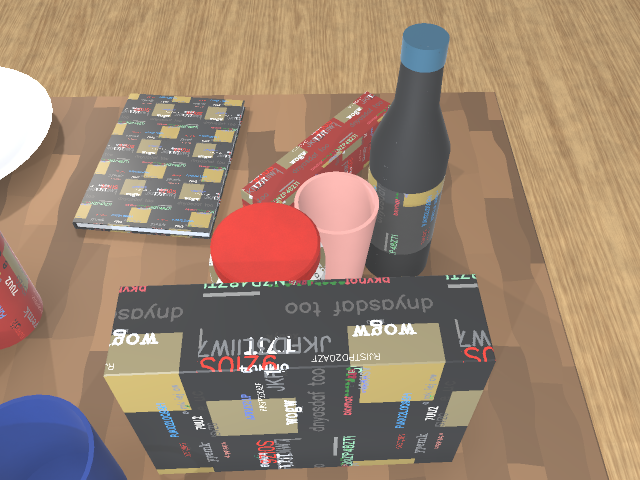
| nearer the camera, the cup at (341, 212) or the book at (163, 167) | cup |
| the bottle at (410, 157) vs the box at (300, 371) farther | bottle |
| distance between the bottle at (410, 157) and the cup at (341, 212) (m) | 0.098 |
| the spot at (96, 364) depth (from camera) (m) | 0.524 |
| true distance the box at (300, 371) to the book at (163, 167) (m) | 0.364 |
| the spot at (7, 50) rearward offset from the spot at (141, 131) (m) | 1.632 |
